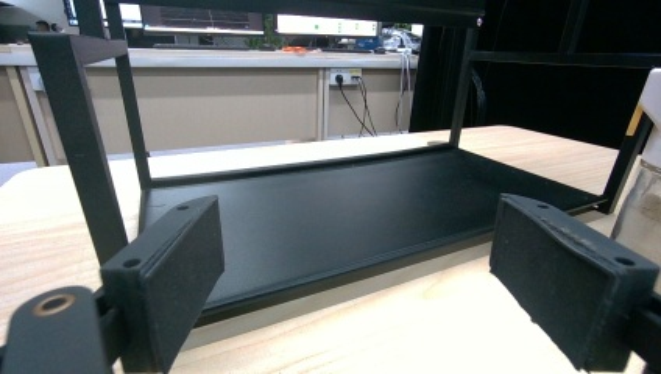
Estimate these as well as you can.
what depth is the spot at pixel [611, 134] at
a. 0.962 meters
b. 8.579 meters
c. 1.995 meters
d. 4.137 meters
a.
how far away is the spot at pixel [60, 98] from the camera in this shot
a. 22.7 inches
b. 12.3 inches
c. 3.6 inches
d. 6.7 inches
c.
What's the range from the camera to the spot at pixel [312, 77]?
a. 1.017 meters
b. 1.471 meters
b.
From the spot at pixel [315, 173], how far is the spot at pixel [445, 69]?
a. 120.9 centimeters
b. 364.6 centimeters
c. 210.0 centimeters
a.
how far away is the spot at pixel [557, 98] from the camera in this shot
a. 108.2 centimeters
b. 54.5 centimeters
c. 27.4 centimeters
a.
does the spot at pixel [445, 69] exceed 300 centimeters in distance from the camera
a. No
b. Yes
a.
